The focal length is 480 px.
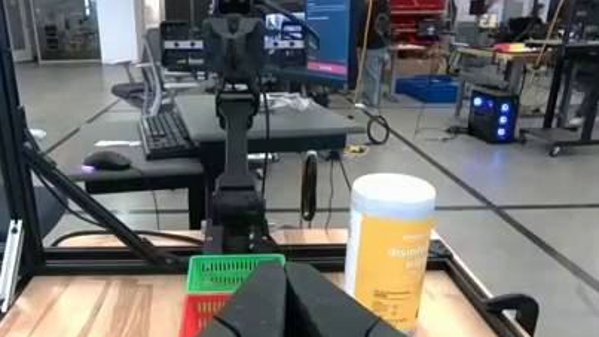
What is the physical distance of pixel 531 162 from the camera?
458.1 centimetres

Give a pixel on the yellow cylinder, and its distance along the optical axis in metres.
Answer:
[390, 253], 0.634 metres

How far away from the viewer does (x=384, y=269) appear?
64.3 cm

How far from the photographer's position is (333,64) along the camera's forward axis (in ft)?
3.612

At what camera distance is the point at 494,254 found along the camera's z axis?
290.0cm

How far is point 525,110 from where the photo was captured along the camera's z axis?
545.4 cm

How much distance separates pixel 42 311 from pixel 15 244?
121 mm

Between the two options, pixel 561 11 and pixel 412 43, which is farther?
pixel 412 43

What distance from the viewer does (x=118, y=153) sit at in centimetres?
125.2

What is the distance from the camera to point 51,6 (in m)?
4.828

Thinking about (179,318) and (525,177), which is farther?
(525,177)

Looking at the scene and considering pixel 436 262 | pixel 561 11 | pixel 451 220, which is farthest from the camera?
pixel 561 11

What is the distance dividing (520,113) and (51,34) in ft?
16.515

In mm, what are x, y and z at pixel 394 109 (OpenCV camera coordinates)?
(1126, -712, 6121)

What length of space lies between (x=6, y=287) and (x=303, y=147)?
0.763 m

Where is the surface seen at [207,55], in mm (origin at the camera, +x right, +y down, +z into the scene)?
(-115, -138, 593)

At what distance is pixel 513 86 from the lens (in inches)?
201.02

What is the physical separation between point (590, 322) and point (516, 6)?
13.471 ft
